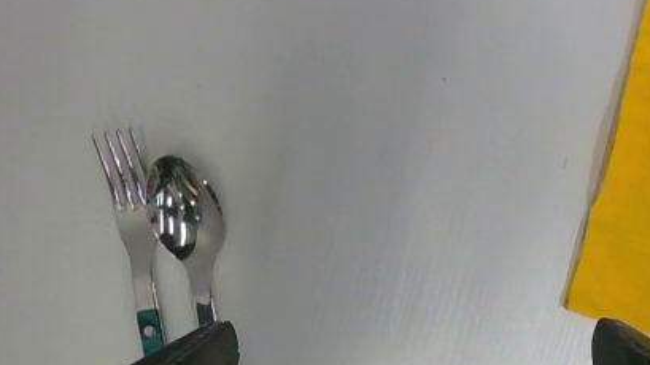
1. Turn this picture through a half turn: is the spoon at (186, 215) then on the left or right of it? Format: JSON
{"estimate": "right"}
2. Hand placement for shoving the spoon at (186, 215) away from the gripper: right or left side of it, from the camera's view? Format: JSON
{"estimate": "right"}
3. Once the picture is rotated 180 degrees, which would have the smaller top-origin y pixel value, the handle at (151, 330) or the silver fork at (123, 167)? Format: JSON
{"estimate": "the handle"}
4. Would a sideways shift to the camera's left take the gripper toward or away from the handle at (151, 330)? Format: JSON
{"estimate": "toward"}
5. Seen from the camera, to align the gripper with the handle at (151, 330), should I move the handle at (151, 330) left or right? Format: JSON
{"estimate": "right"}
